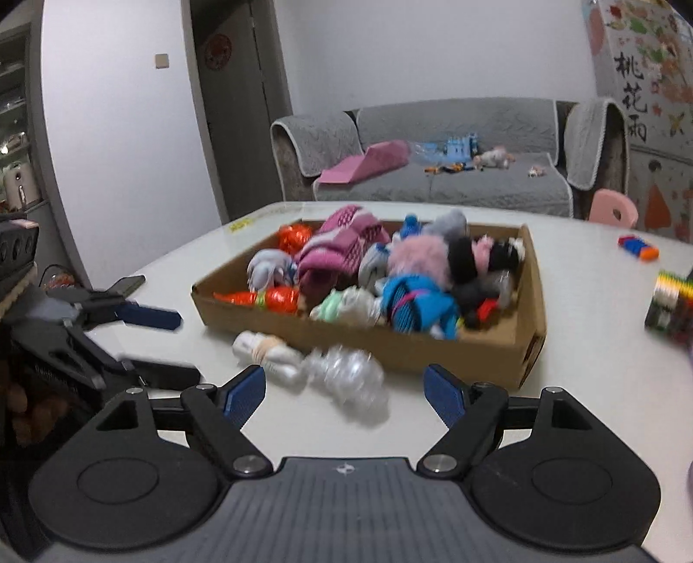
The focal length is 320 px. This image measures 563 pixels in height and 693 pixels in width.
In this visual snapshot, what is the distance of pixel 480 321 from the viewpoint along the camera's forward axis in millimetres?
259

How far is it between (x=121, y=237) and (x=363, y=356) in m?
1.520

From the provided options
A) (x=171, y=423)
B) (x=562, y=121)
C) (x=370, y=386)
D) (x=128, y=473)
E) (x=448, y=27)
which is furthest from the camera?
(x=448, y=27)

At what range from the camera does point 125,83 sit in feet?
3.339

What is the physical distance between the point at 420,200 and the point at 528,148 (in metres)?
0.699

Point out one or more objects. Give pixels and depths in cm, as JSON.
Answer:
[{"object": "table", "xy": [584, 390], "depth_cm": 18.0}]

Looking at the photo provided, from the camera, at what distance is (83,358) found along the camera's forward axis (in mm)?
136

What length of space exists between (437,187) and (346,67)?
3.964 feet

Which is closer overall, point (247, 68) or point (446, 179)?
point (446, 179)

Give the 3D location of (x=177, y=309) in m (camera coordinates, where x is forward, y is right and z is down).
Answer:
(0.391, -0.223, 0.019)

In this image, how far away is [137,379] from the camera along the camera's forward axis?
144 mm

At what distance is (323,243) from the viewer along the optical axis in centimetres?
32.4

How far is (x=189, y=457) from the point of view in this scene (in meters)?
0.054

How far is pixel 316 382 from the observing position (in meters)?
0.245

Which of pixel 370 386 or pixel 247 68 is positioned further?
pixel 247 68

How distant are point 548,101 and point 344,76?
1249mm

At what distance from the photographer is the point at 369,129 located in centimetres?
173.6

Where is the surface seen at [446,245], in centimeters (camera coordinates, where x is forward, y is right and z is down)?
(28.1, 9.2, -4.5)
